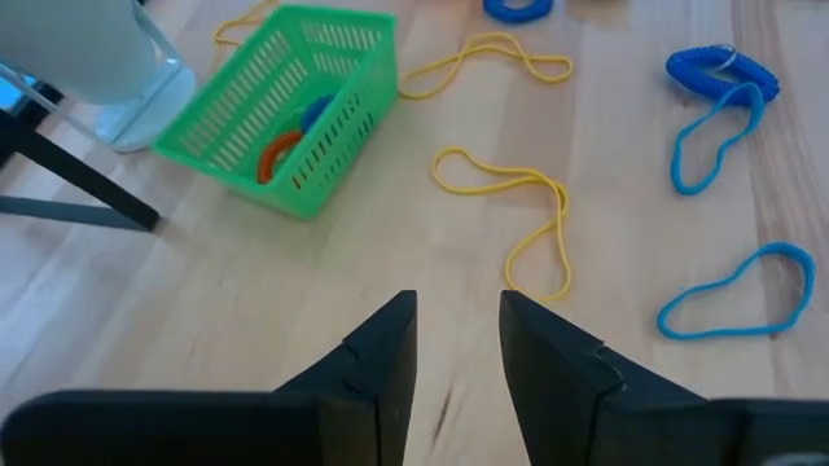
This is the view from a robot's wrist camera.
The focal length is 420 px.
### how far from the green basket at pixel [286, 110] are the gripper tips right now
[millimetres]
286 mm

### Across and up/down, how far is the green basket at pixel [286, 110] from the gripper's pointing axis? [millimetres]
118 mm to the left, then 36 mm up

